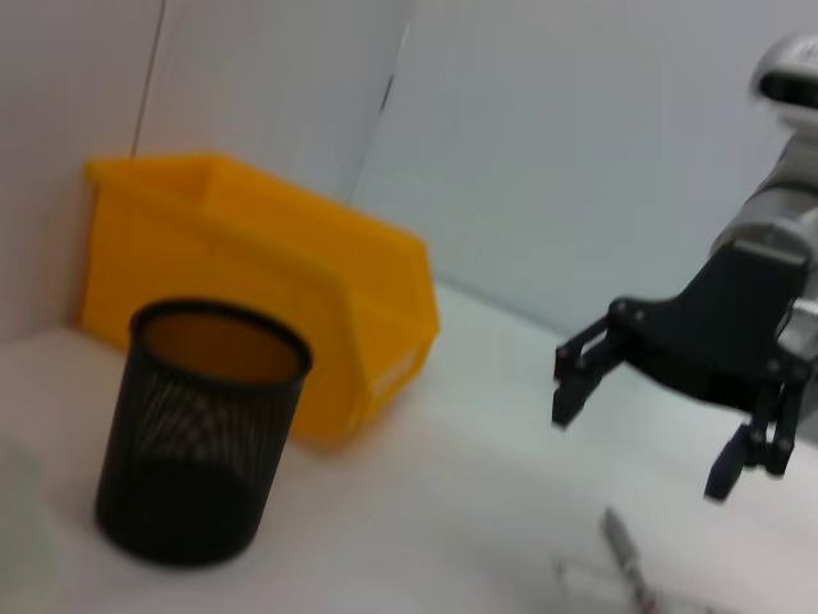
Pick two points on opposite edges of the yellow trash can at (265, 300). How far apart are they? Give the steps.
Actual size ≈ 23.7 cm
Opposite edges: (93, 228), (422, 365)
Apparent size = √((422 - 93)² + (365 - 228)²) = 356 px
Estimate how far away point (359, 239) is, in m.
0.567
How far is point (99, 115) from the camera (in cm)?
47.7
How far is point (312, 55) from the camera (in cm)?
68.9
